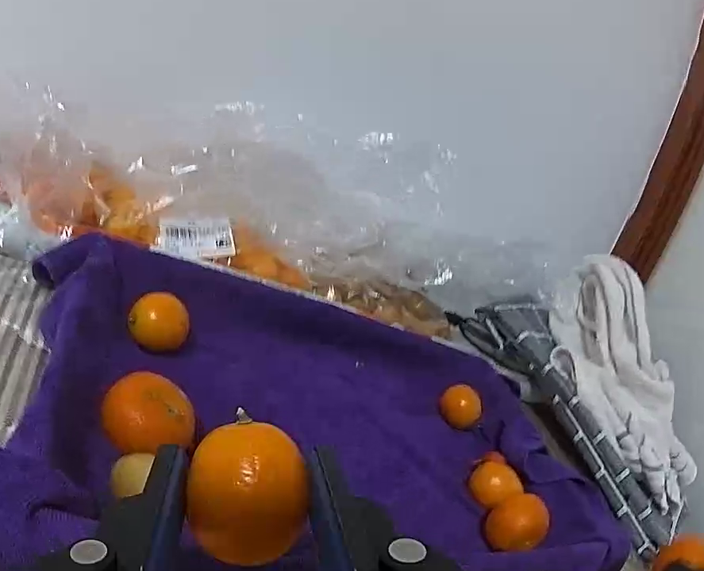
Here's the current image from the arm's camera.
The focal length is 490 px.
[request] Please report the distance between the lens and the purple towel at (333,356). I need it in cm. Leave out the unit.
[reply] 35.0
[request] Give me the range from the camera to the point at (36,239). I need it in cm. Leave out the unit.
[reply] 25.5
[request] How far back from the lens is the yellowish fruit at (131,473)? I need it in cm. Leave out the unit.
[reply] 15.7
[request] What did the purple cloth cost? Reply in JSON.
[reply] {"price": null, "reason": "The photo can't show what the purple cloth cost."}
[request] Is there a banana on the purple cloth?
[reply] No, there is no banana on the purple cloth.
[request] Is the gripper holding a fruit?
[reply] Yes, an orange fruit is held between the gripper's fingers.
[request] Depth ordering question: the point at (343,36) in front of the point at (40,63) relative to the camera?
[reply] No.
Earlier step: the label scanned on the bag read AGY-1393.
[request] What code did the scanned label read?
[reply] The scanned label read AGY-1393.
